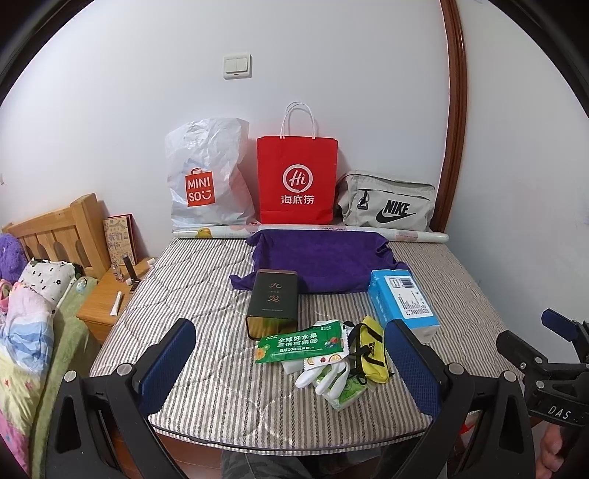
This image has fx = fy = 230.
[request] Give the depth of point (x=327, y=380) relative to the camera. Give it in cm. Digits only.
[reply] 26.3
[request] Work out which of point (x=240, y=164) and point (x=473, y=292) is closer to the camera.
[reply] point (x=473, y=292)
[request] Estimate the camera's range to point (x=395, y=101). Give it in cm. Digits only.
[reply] 58.8
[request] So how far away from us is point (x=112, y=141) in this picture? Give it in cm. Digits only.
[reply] 58.0
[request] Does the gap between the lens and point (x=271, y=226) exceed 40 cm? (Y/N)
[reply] Y
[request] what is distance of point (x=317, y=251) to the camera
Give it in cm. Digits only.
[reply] 58.9
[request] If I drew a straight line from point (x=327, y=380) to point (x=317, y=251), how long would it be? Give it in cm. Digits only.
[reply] 37.0
